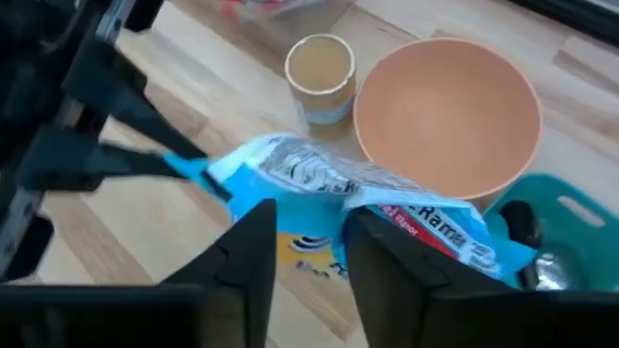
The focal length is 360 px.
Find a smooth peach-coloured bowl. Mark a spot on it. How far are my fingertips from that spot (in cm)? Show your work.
Where the fingertips would meet: pixel (312, 216), depth ≈ 10.9 cm
Smooth peach-coloured bowl: pixel (448, 118), depth ≈ 35.8 cm
Ahead = object depth - fingertip depth = 35.8 - 10.9 = 24.9 cm
Right of the fingertips ≈ 16.2 cm
Down from the fingertips ≈ -5.6 cm
Distance = √(ahead² + right² + down²) = √(24.9² + 16.2² + (-5.6)²) = 30.2 cm
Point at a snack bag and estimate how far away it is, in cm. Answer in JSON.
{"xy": [319, 184], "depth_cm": 10.8}
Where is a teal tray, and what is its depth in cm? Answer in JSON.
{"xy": [585, 231], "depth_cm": 28.9}
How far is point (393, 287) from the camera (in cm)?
6.9
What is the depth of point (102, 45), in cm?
15.9
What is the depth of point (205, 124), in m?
0.426
